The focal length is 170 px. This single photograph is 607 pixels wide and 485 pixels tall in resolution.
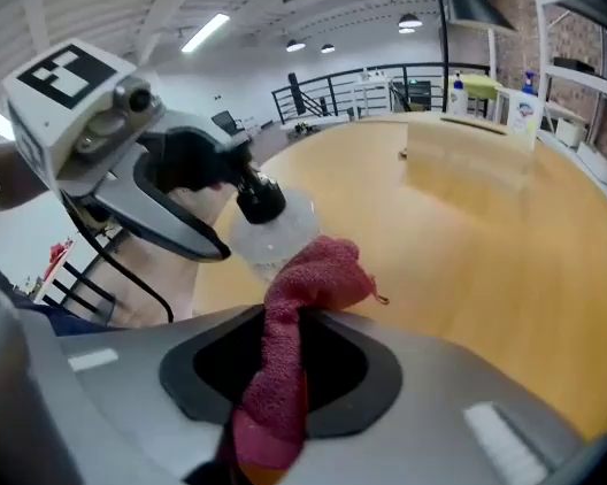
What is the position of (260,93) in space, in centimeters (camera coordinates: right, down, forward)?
(-110.3, -403.1, 359.7)

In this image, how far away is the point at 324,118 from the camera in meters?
2.85

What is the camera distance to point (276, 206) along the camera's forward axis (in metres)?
0.11

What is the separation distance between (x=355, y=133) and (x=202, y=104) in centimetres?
430.0

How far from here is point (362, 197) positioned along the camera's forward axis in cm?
27.9

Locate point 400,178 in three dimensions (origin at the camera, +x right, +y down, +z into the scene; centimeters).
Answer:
(17.9, -11.1, 28.3)

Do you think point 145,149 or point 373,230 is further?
point 373,230

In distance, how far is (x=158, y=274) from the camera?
1.50m

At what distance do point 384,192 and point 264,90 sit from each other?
543.2 cm

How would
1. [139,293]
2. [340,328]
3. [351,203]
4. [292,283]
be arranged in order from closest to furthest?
[340,328]
[292,283]
[351,203]
[139,293]

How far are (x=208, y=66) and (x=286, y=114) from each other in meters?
2.28

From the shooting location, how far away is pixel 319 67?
343.8 cm

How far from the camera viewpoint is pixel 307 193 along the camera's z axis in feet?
1.07

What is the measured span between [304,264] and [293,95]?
4.54m

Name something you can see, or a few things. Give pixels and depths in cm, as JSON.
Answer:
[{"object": "red cloth", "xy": [286, 370], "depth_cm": 8.2}]

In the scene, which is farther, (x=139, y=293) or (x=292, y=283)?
(x=139, y=293)

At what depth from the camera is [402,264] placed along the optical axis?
188mm

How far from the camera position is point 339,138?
47.8 centimetres
